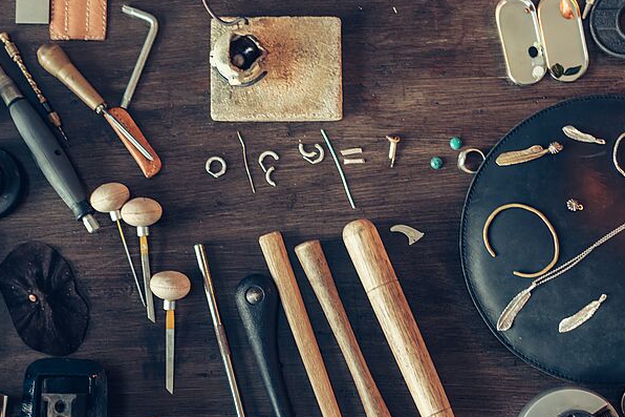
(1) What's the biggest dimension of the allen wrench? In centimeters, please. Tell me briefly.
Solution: Best guess, 8.2 cm.
